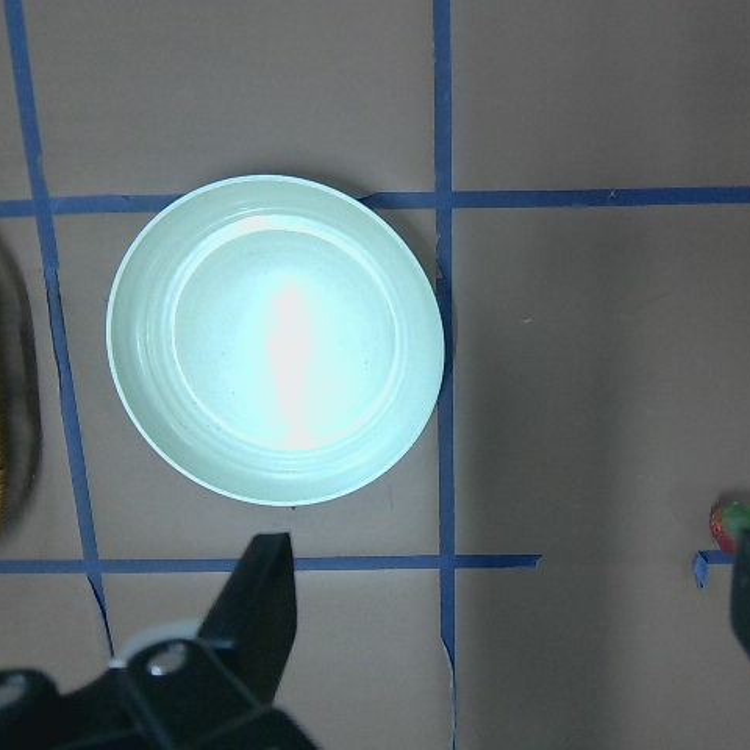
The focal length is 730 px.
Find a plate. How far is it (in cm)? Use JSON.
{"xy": [275, 332], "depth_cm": 44.6}
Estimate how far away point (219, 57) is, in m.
0.412
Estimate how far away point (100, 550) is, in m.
0.487
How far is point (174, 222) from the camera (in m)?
0.417
